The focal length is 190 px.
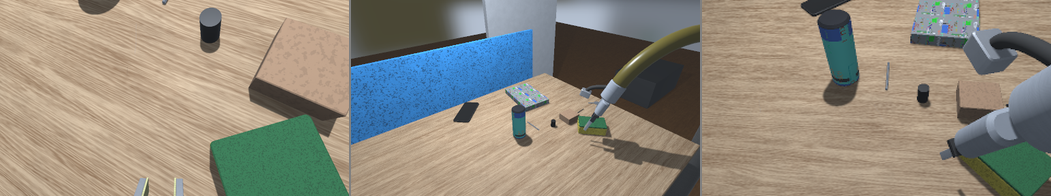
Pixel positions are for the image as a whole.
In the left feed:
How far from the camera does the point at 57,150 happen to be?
0.196 m

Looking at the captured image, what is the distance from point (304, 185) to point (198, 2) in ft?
0.635

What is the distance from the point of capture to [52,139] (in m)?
0.200

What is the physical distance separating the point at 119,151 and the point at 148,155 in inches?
1.21

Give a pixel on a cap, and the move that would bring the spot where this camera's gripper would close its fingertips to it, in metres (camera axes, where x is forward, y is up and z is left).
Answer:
(210,24), offset (0.051, 0.119, -0.040)

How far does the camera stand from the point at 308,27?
15.0 cm

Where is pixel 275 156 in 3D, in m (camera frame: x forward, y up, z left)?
(0.123, -0.039, -0.067)

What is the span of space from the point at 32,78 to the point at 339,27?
33.2 centimetres

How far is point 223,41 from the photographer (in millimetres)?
192

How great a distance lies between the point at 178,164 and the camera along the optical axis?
17.2 centimetres

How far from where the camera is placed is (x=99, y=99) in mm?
202

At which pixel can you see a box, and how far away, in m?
[306, 71], 0.143 m

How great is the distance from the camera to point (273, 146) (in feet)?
0.410

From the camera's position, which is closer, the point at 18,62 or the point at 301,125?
the point at 301,125

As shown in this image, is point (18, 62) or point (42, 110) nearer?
point (42, 110)

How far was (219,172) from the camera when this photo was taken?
12.7 centimetres

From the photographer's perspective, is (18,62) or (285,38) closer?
(285,38)

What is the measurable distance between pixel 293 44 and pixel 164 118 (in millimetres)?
127

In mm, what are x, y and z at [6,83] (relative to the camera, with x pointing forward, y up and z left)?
(229, 18, 207)
